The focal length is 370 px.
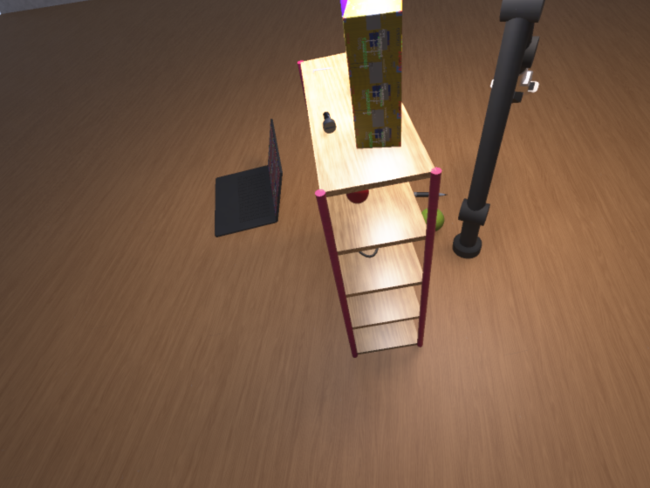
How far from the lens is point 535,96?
154.4 cm

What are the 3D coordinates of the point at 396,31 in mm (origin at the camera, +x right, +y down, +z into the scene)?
(86, -253, 440)

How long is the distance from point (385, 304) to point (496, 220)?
21.09 inches

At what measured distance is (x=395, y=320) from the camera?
2.712ft

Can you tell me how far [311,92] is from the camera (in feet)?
2.357

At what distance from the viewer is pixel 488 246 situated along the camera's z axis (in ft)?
3.581

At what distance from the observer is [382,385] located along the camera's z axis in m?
0.881

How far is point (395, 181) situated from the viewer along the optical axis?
0.522 meters

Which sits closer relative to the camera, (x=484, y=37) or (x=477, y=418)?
(x=477, y=418)

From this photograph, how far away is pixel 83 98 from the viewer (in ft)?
7.426

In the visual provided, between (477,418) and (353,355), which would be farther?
(353,355)

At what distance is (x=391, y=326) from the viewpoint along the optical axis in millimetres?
963

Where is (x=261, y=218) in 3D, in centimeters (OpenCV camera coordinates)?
(-22.5, -8.9, 129.9)

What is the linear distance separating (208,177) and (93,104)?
124.0cm

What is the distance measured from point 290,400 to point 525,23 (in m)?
0.924

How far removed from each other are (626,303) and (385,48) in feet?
2.961

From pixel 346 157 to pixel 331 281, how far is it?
58.3 centimetres

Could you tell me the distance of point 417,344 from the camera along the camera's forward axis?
924mm

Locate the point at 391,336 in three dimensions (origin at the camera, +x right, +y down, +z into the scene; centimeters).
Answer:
(16.9, 23.6, 94.5)

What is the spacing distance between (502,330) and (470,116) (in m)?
0.965
